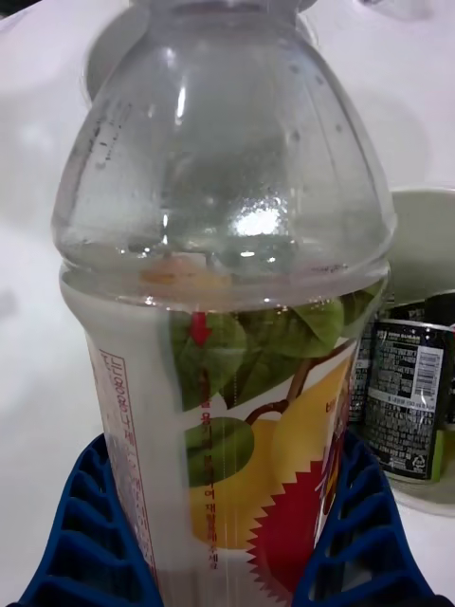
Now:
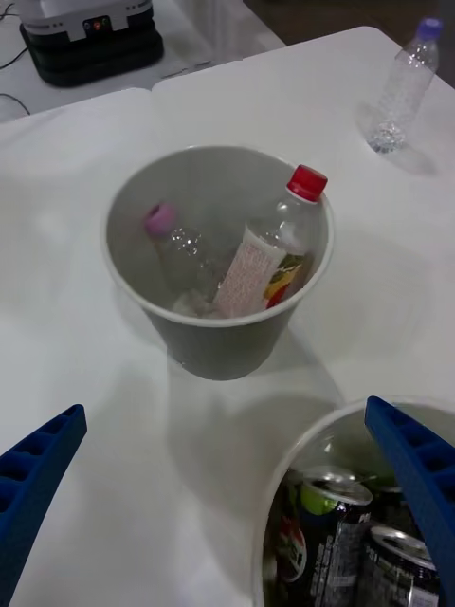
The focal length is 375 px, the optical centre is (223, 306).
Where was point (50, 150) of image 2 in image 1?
[20, 59]
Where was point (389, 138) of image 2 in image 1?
out of view
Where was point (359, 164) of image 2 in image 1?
[348, 21]
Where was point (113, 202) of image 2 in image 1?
[89, 57]
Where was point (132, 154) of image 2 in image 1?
hidden
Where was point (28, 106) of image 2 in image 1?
out of view
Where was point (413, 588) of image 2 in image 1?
[420, 348]
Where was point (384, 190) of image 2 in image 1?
[376, 45]
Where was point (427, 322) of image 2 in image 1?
[429, 172]
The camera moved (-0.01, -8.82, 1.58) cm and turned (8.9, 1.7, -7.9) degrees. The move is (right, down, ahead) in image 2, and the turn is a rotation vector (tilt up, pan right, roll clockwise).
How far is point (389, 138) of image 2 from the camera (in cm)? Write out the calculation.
Same point in image 1: out of view, so can't triangulate
Depth ~ 67.6 cm
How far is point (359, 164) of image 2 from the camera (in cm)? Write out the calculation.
Same point in image 1: (348, 21)
Lens distortion: too large to triangulate
Depth ~ 68.7 cm
